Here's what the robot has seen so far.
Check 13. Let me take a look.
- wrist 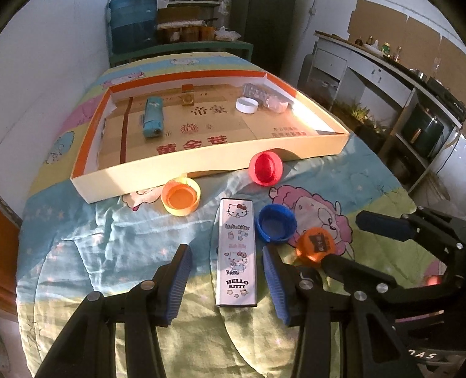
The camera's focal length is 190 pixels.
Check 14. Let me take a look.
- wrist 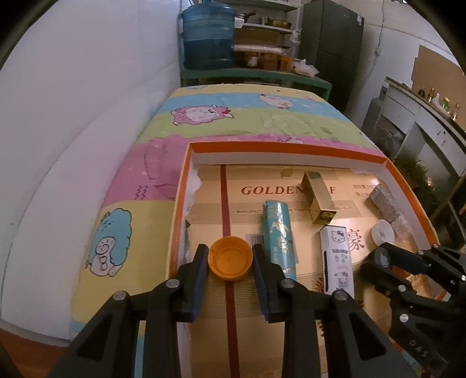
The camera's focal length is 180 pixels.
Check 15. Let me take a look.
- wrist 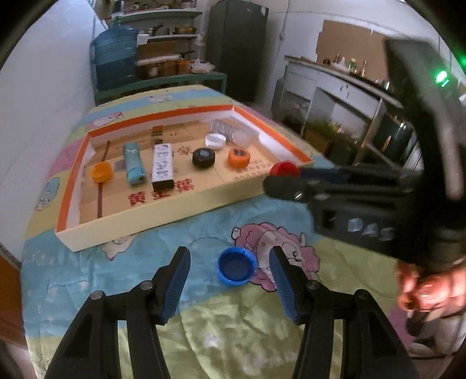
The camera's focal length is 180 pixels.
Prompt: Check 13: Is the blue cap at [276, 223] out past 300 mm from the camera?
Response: No.

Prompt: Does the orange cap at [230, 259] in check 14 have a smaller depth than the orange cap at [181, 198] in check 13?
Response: Yes.

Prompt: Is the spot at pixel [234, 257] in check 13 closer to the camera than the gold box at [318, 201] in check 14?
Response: Yes.

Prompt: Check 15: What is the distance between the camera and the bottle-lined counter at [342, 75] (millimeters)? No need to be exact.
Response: About 733 mm.

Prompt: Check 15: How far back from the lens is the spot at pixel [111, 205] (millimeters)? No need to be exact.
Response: About 165 mm.

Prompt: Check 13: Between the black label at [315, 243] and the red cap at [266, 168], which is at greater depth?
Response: The red cap.

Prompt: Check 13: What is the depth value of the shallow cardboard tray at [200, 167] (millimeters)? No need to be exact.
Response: About 153 mm.

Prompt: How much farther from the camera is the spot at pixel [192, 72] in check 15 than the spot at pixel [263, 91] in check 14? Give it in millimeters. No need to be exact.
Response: 426 mm.

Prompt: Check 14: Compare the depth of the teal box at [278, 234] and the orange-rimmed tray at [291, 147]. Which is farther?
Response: The orange-rimmed tray.

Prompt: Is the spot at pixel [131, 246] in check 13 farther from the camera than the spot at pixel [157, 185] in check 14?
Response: No.

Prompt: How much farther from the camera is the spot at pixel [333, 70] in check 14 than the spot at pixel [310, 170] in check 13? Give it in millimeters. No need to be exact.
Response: 1084 mm.

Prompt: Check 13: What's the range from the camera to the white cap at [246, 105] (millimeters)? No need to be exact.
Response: About 248 mm.

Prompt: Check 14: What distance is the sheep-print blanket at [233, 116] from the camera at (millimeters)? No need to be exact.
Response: About 302 mm.

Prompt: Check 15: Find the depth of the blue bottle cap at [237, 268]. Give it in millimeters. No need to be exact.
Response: About 136 mm.

